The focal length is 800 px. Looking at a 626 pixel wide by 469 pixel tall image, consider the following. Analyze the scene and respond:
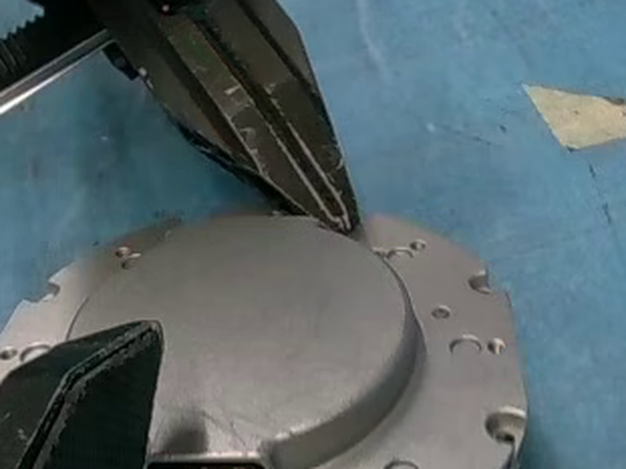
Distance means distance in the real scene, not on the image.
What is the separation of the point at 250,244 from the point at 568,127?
0.369 ft

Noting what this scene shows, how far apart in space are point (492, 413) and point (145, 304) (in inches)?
2.16

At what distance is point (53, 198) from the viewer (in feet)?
0.724

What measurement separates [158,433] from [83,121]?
155mm

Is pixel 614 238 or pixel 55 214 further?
pixel 55 214

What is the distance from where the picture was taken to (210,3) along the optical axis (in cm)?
16.3

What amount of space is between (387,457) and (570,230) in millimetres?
99

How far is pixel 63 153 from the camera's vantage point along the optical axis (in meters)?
0.233

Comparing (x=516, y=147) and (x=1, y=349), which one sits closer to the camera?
(x=1, y=349)

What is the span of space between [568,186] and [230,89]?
0.298 feet

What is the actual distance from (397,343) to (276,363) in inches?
0.71

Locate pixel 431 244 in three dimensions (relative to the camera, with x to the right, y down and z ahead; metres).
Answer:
(0.022, 0.002, 0.147)

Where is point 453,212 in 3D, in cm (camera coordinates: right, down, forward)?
(3.5, -0.5, 19.6)

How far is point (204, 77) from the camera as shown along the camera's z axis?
0.156 meters

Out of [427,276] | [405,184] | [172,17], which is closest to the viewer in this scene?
[427,276]

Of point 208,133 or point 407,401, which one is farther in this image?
point 208,133

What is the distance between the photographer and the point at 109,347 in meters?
0.088

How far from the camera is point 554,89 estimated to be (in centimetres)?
21.9

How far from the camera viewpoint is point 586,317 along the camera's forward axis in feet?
0.566

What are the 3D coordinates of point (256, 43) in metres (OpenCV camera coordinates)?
(-0.011, -0.038, 0.160)

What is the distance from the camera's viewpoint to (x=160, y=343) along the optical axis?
97mm

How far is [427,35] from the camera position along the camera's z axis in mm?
243

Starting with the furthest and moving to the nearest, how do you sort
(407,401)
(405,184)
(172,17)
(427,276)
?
1. (405,184)
2. (172,17)
3. (427,276)
4. (407,401)
